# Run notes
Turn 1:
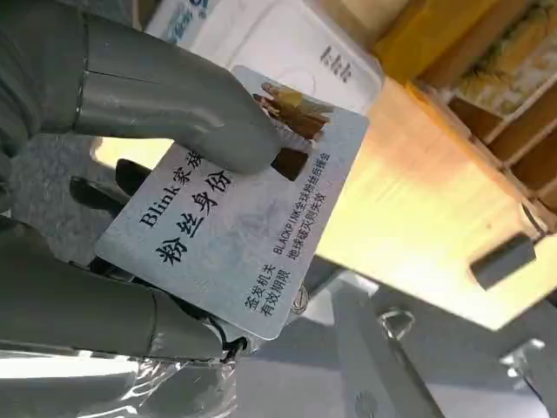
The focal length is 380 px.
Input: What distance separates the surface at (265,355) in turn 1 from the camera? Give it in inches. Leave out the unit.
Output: 77.3
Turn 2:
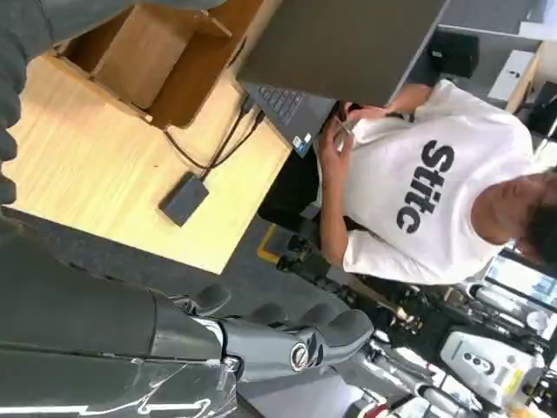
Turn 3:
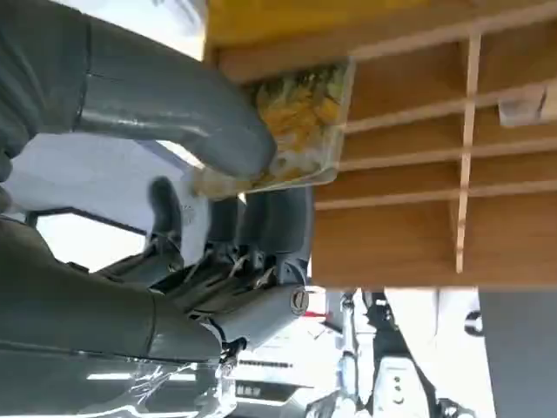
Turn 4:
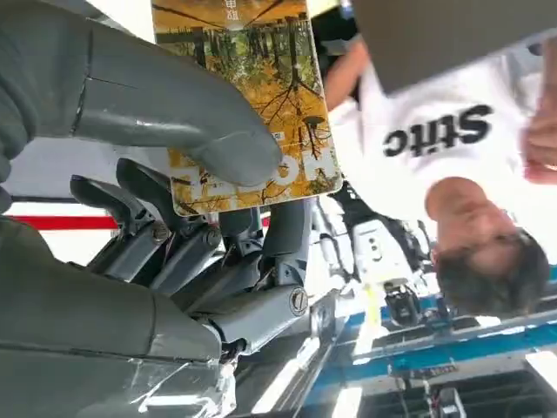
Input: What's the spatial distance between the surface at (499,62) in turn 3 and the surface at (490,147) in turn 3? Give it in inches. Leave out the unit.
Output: 1.4
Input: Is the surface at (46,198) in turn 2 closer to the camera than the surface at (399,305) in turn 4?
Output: Yes
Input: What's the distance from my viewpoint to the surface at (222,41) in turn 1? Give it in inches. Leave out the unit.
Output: 7.4
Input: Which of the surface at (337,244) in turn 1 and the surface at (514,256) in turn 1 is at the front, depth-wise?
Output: surface at (337,244) in turn 1
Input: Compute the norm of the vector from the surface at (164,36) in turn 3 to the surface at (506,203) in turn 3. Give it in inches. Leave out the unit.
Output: 9.0
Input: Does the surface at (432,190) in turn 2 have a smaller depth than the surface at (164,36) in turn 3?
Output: No
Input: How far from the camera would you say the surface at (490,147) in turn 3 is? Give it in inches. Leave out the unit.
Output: 6.4
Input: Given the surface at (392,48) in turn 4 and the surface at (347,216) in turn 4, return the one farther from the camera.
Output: surface at (347,216) in turn 4
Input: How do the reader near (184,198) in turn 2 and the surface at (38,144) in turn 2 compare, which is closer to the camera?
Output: surface at (38,144) in turn 2
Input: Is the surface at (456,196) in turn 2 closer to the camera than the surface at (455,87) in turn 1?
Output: No
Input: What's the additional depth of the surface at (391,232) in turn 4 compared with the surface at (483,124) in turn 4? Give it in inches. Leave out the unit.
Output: 53.5
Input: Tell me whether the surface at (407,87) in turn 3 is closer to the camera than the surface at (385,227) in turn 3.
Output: Yes
